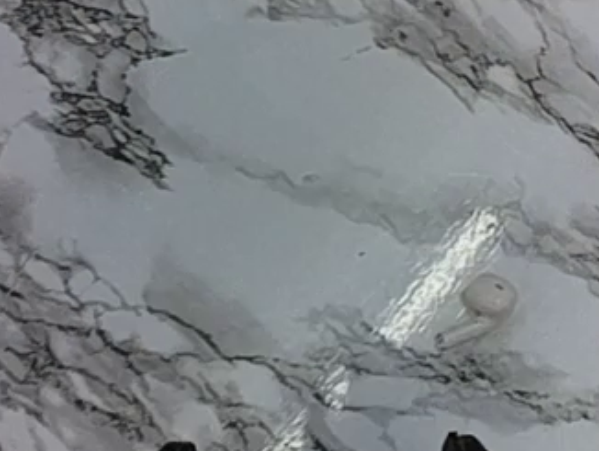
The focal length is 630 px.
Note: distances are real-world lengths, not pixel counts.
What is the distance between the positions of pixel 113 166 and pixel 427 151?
0.122 metres

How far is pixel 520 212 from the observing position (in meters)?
0.221

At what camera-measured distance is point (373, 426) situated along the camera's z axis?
0.694 ft

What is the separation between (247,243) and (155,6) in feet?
0.369

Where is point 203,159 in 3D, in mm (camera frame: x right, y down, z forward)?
(-37, -25, 239)

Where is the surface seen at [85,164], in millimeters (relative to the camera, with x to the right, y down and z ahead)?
(-86, -23, 245)

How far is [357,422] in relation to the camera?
0.212 m

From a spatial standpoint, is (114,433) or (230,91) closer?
(114,433)

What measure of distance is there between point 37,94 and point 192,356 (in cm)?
13.0

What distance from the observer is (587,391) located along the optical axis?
20.5 cm

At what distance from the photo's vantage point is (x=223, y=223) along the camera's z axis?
233 millimetres

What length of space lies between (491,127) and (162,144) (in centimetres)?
12.7

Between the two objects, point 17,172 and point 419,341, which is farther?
point 17,172

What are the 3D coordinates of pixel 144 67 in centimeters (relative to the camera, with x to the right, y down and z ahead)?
(-6.5, -6.4, 25.1)

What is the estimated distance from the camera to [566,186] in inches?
8.70

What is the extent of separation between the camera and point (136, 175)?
24.1cm

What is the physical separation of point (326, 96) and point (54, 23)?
13.1 centimetres

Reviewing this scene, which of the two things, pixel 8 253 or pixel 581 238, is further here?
pixel 8 253

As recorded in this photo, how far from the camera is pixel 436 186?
0.227 m

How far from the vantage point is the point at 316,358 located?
219 millimetres

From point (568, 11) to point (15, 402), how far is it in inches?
10.75
